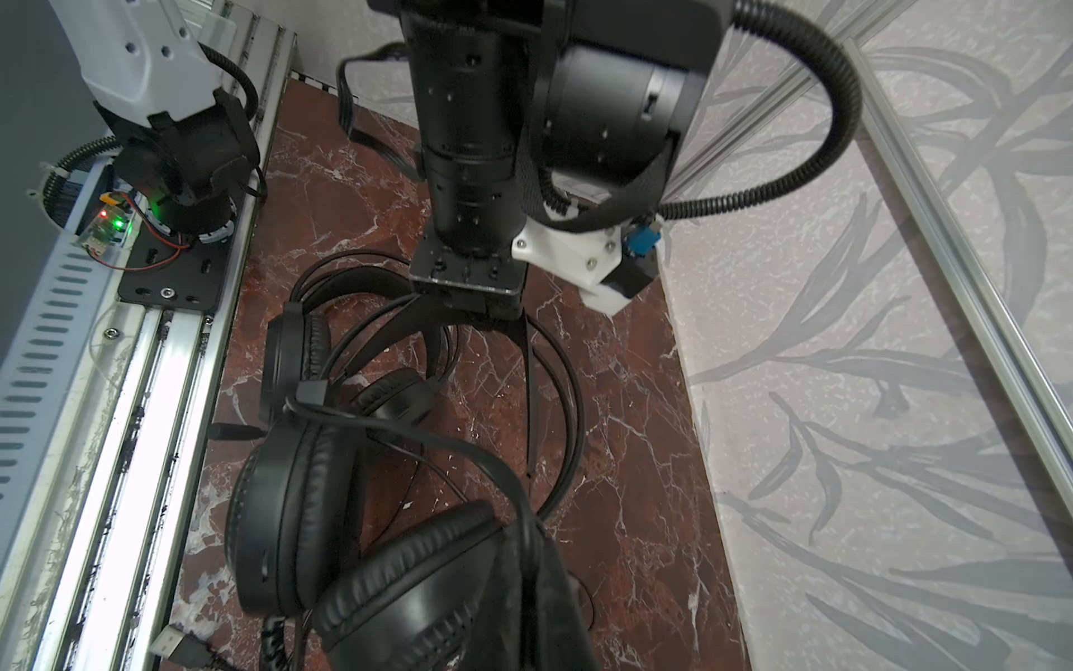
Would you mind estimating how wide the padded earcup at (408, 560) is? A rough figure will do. Probably around 2 cm.
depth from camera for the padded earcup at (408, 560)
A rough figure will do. It's roughly 18 cm from the lens.
